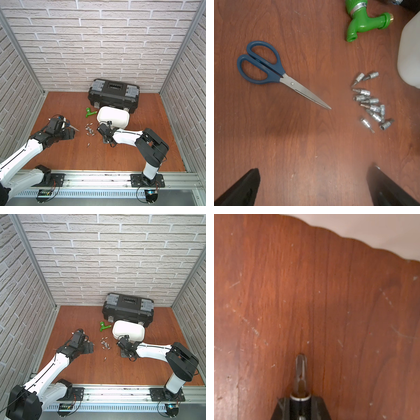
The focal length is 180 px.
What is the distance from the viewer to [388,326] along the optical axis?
9.9 cm

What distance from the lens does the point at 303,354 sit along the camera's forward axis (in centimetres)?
9.5

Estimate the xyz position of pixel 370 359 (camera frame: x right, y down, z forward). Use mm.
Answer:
(28, 21, 99)

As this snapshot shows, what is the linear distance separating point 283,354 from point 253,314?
25 millimetres

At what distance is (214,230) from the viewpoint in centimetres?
8.5

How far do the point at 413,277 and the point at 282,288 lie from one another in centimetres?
6.8

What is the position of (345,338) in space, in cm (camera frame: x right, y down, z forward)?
(1.4, 1.0, 9.7)

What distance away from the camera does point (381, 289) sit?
0.318ft

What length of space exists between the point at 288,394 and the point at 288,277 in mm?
57

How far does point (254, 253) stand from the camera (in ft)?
0.288

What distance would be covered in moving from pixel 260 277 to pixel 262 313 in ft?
0.056

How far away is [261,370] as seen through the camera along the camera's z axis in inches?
3.69

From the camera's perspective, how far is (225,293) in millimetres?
88

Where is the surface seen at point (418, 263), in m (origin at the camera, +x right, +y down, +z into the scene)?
(0.052, -0.026, 0.098)

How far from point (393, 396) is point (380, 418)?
0.042ft

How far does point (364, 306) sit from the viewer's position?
9.7 centimetres

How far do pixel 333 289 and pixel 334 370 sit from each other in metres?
0.040

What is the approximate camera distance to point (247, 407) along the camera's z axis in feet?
0.310
